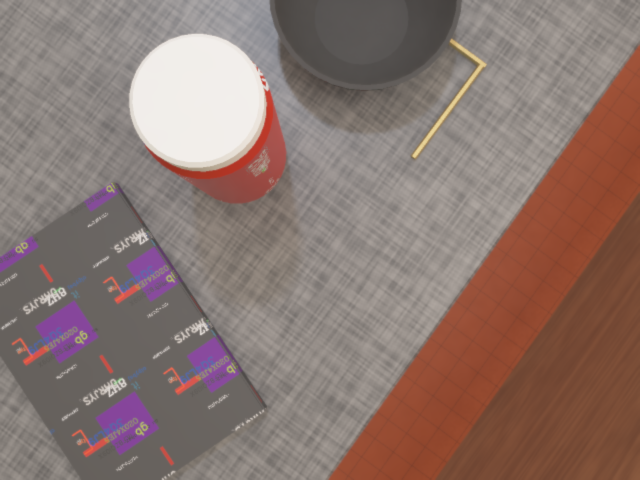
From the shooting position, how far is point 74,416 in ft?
1.318

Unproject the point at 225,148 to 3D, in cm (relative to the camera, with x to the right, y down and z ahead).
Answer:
(-4.0, -3.9, 27.5)

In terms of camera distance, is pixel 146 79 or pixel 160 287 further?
pixel 160 287

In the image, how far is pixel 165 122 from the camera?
0.903ft

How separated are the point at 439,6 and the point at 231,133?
7.70 inches

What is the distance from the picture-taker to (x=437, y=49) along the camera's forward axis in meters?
0.383

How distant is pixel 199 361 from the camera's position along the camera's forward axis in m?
0.403

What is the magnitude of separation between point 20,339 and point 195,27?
0.227m

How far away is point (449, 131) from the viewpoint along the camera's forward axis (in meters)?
0.420

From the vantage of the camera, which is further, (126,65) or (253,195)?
(126,65)

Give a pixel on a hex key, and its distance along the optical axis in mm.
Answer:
[455,98], 417 mm

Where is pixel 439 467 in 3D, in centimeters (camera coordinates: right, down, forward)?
(20.0, 38.1, 108.5)

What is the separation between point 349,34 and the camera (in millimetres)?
419

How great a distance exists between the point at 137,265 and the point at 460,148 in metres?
0.219

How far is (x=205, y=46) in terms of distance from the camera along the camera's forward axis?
27.7 centimetres

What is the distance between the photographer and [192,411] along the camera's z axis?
15.83 inches

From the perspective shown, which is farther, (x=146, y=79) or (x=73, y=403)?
(x=73, y=403)

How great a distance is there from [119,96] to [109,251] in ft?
0.333
